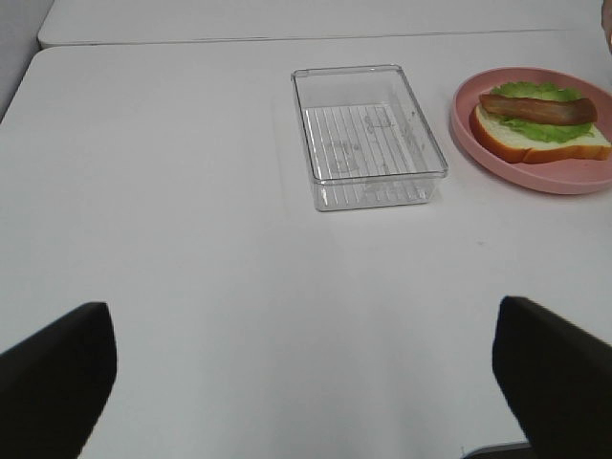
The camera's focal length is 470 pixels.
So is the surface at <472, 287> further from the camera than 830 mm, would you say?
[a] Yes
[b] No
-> [b] No
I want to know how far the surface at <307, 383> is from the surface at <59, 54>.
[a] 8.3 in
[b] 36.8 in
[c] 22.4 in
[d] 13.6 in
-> [c] 22.4 in
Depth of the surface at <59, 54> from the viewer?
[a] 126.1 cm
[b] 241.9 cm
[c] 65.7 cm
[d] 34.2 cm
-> [c] 65.7 cm
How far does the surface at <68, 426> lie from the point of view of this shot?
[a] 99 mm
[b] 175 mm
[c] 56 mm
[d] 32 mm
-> [a] 99 mm
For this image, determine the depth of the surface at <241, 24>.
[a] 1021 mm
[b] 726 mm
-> [b] 726 mm
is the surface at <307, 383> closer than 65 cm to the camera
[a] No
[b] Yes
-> [b] Yes
